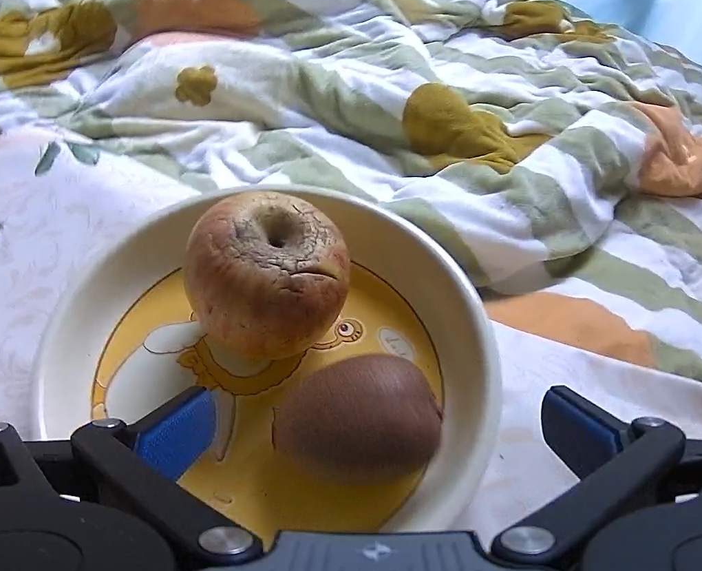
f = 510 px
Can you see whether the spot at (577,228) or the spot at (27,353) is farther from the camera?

the spot at (577,228)

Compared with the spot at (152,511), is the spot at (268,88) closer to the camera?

nope

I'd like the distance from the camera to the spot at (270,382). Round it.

about 22 centimetres

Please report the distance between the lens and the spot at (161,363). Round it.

about 23 centimetres

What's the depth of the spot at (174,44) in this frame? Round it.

about 69 centimetres

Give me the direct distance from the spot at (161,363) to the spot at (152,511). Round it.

about 17 centimetres

